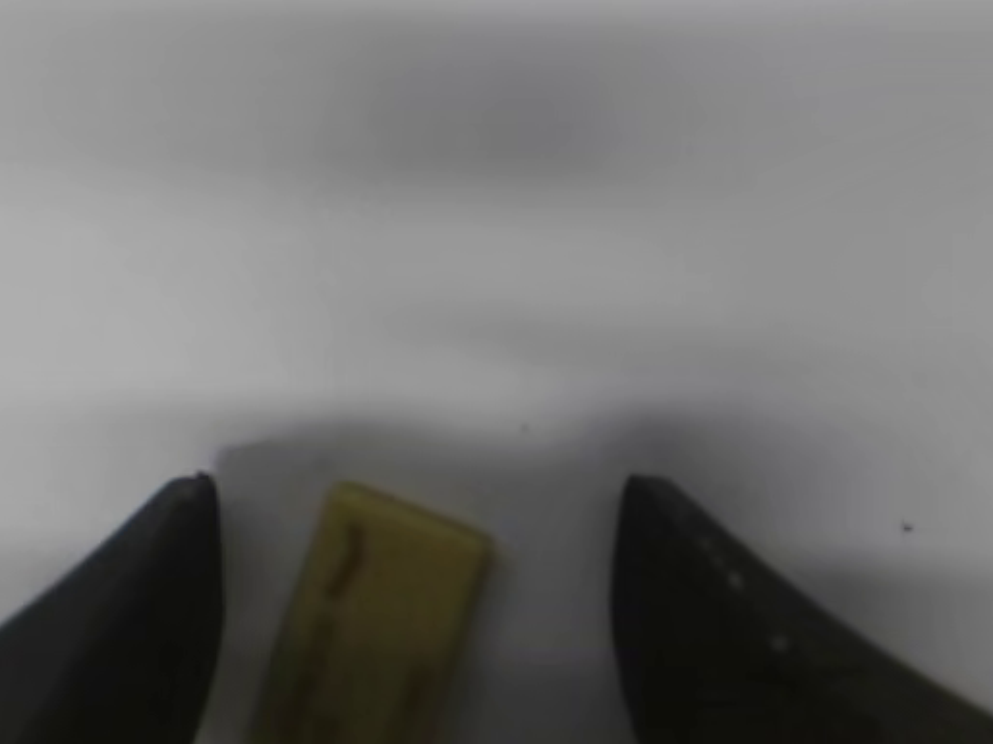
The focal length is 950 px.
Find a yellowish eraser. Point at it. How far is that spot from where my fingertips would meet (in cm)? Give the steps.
Where the fingertips would meet: pixel (413, 540), depth ≈ 12.0 cm
Yellowish eraser: pixel (371, 652), depth ≈ 11.8 cm
Ahead = object depth - fingertip depth = 11.8 - 12.0 = -0.2 cm
Right of the fingertips ≈ -0.5 cm
Down from the fingertips ≈ 1.3 cm
Straight-line distance = √(ahead² + right² + down²) = √((-0.2)² + (-0.5)² + 1.3²) = 1.4 cm
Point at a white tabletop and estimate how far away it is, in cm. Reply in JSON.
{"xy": [395, 211], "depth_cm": 13.0}
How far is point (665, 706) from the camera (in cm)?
10.1
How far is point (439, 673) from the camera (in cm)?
11.7
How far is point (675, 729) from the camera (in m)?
0.10
